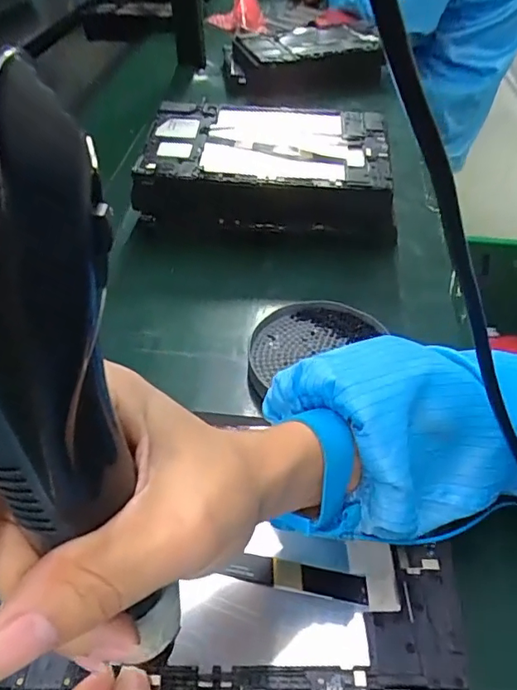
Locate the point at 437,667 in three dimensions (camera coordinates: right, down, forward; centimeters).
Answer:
(8.4, 15.1, 24.3)

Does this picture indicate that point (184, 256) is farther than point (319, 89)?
No

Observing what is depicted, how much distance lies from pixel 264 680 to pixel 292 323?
0.261 m

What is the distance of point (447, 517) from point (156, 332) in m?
0.267

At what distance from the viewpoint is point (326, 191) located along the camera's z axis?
0.466m

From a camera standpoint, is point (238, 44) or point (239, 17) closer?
point (238, 44)

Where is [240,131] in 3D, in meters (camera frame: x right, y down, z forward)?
(-0.018, -0.212, 0.516)

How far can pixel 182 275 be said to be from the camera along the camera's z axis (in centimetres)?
49.4

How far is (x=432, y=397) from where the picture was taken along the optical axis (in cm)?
23.9

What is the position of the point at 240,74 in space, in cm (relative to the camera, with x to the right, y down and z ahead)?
(-2.6, -39.1, 74.8)

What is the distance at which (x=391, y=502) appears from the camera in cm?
21.8

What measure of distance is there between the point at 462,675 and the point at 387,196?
0.371 meters

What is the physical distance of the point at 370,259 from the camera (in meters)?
0.519

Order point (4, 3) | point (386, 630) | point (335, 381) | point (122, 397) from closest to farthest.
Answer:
point (122, 397) → point (335, 381) → point (386, 630) → point (4, 3)

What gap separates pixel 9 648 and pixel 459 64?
3.886 feet

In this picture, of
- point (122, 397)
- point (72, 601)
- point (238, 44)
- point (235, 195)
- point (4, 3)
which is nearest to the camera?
point (72, 601)

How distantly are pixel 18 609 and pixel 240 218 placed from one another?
417 millimetres

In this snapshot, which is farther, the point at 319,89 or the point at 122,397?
the point at 319,89

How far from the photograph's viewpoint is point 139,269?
1.592 feet

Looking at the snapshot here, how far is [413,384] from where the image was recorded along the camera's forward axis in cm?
23.2

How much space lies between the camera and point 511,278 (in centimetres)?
75.9

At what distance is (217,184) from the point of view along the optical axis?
0.473m

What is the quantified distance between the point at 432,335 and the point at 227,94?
500 mm
